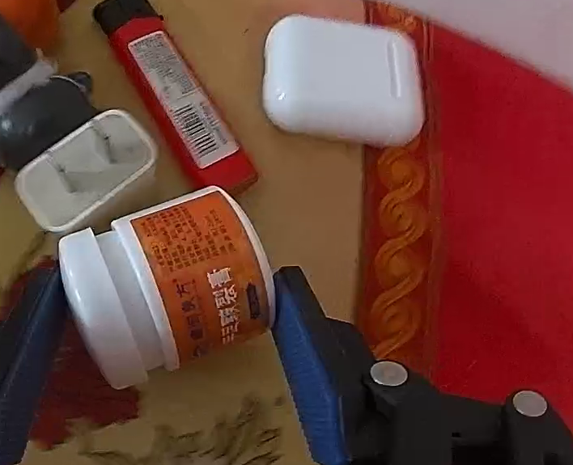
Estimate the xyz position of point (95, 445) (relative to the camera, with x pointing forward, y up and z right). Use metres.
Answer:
(0.125, -0.062, -0.050)

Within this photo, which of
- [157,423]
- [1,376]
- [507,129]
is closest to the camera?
[1,376]

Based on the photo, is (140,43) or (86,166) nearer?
(86,166)

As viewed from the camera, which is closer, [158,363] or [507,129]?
[158,363]

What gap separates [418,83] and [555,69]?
92mm

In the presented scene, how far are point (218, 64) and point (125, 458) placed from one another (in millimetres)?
128

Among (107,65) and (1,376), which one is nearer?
(1,376)

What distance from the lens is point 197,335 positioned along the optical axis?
0.10 m

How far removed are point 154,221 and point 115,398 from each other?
0.192 ft

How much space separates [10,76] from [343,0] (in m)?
0.13

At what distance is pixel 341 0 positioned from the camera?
17.9 cm

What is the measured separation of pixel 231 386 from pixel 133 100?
0.310 ft

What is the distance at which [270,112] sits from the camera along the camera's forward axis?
6.12 inches

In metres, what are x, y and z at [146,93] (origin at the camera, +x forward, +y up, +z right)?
(0.146, 0.043, -0.043)

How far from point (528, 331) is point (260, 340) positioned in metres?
0.10

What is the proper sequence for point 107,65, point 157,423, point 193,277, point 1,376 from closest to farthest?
point 1,376 < point 193,277 < point 157,423 < point 107,65

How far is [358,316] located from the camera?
15.2 cm

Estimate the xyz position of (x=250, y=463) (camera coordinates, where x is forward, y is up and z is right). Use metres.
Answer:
(0.134, -0.067, -0.007)

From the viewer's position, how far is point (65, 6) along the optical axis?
154mm

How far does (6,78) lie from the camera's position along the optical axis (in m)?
0.11

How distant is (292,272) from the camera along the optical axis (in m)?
0.11

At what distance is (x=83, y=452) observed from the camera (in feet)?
0.41

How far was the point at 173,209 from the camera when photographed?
0.11 m
